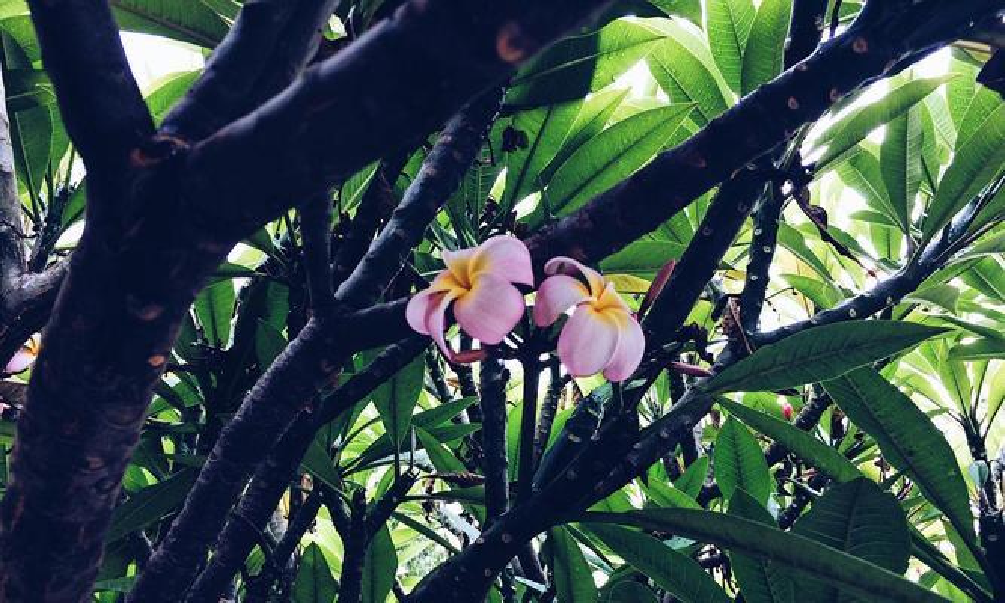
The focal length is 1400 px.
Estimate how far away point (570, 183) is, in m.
1.235
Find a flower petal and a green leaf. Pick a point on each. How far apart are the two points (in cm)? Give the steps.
Flower petal: pixel (490, 309), depth ≈ 84.8 cm
Green leaf: pixel (820, 356), depth ≈ 91.8 cm
Gap in the image plane ≈ 21.9 cm
Depth gap = 91.8 - 84.8 = 7.0 cm
Distance = √(gap in the image plane² + depth gap²) = √(21.9² + 7.0²) = 23.0 cm
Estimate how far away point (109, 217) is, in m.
0.713
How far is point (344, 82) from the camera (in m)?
0.629
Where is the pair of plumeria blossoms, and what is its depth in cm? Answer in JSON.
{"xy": [507, 306], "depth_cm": 84.5}
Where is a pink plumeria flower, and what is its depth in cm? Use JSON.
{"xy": [475, 293], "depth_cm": 85.5}
